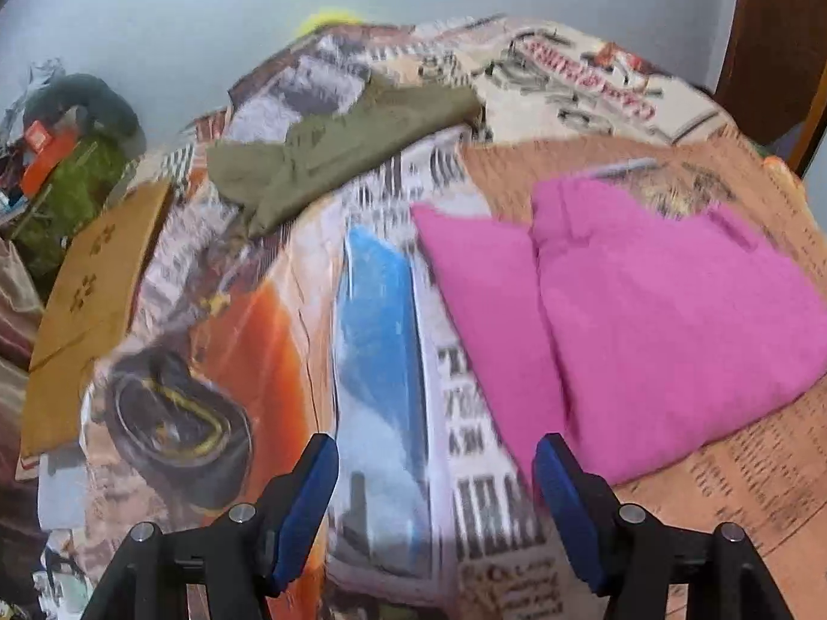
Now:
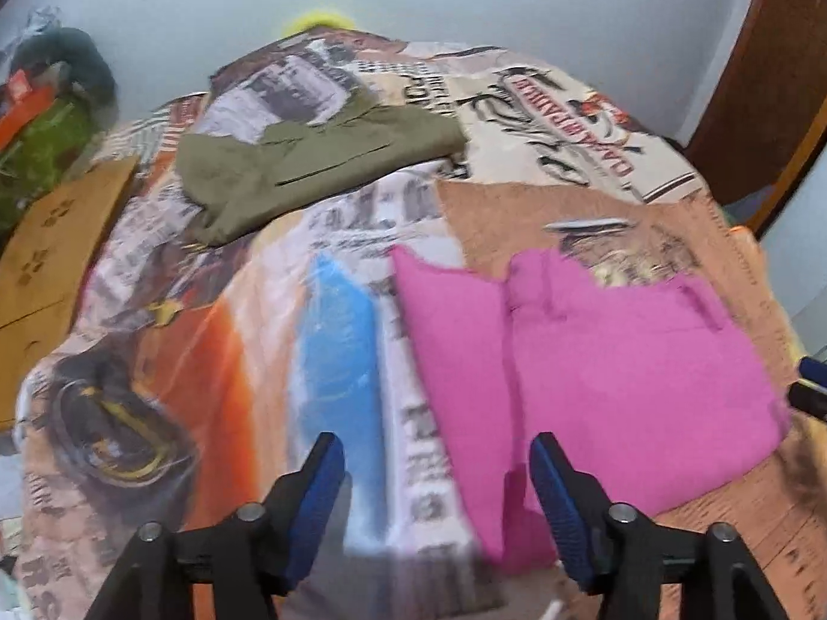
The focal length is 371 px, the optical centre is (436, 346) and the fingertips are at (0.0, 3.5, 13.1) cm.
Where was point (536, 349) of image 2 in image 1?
[562, 277]
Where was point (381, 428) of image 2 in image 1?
[415, 371]
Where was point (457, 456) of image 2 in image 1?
[491, 389]
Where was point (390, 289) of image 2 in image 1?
[418, 245]
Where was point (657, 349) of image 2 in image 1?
[695, 277]
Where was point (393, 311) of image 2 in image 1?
[423, 264]
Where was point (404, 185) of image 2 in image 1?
[428, 155]
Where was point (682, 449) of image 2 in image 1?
[728, 374]
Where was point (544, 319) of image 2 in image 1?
[568, 247]
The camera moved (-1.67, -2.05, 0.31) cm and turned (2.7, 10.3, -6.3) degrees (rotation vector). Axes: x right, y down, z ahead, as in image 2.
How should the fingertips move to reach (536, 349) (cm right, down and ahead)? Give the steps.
Same point in image 1: (562, 277)
Lens distortion: too large to triangulate
Depth ~ 18.2 cm
Right of the camera = (x - centre x) * depth / focal length = (536 - 436) * 18.2 / 371 = 4.9 cm
Down from the camera = (y - centre y) * depth / focal length = (349 - 346) * 18.2 / 371 = 0.1 cm
From the fingertips = (right, down, depth) - fingertips = (4.9, 0.1, 18.2) - (0.0, 3.5, 13.1) = (4.9, -3.4, 5.1) cm
Between the fingers? no
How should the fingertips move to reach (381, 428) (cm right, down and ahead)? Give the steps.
Same point in image 1: (415, 371)
Lens distortion: small
With the camera's turn undone = (415, 371) rotated by (-2.7, -10.3, 6.3) degrees = (343, 383)
Parallax in y = 383 - 428 = -45 px
Pixels from centre = 383 - 346 = 37 px
Depth = (focal length * move down - pixels from centre * move ahead) / parallax = (371 * (-2.05) - 37 * 0.31) / (-45) = (-760.55 - 11.47) / (-45) = -772.02 / (-45) = 17.2 cm
Right of the camera = (x - centre x) * depth / focal length = (381 - 436) * 17.2 / 371 = -2.5 cm
Down from the camera = (y - centre y) * depth / focal length = (428 - 346) * 17.2 / 371 = 3.8 cm
From the fingertips = (right, down, depth) - fingertips = (-2.5, 3.8, 17.2) - (0.0, 3.5, 13.1) = (-2.5, 0.3, 4.1) cm
Between the fingers? no
